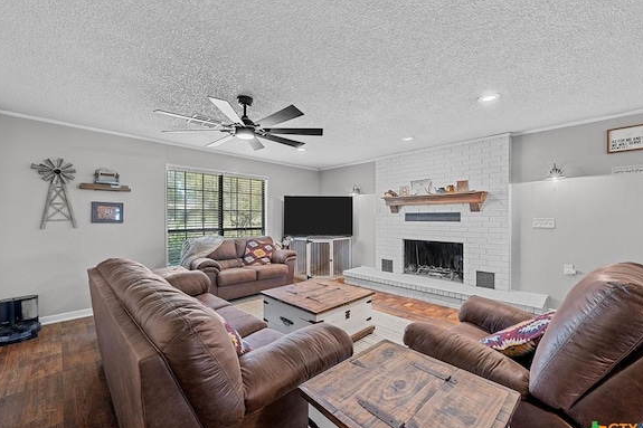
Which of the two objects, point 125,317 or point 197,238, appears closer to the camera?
point 125,317

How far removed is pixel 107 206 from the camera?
3.87 m

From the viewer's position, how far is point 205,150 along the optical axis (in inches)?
192

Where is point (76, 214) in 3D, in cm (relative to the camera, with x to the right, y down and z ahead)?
(-312, 0, 366)

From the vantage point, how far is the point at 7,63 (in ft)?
7.16

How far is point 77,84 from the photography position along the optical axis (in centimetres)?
254

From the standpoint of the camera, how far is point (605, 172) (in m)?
3.27

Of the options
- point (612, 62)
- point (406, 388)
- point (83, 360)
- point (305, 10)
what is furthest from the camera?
point (83, 360)

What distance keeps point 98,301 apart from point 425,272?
4.60 metres

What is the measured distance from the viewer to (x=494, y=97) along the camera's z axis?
2720 mm

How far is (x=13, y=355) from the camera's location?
8.73 ft

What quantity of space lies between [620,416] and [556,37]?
2058 millimetres

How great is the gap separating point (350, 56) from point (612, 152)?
336 cm

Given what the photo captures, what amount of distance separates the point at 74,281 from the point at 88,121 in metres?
2.01

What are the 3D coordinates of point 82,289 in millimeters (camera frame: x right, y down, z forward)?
(-3090, 984, 3708)

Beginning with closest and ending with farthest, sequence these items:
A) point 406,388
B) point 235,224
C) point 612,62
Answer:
1. point 406,388
2. point 612,62
3. point 235,224

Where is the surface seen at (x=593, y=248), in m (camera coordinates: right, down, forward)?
(3.25, 0.42, 3.34)

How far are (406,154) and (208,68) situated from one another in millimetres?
3782

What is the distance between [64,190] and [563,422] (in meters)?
4.96

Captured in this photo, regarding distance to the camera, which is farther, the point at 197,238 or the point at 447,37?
the point at 197,238

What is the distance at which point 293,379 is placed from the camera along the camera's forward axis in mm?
1318

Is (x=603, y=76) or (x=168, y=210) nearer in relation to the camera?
(x=603, y=76)

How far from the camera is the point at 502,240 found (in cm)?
398
